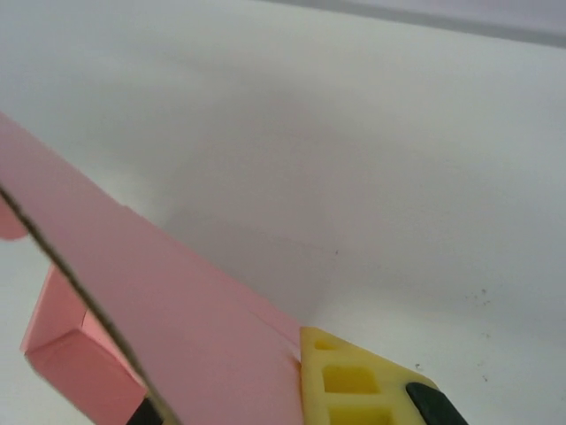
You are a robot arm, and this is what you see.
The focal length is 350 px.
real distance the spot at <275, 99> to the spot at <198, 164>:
3.8 in.
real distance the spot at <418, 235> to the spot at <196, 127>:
8.6 in.
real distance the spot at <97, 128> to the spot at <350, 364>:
13.5 in.
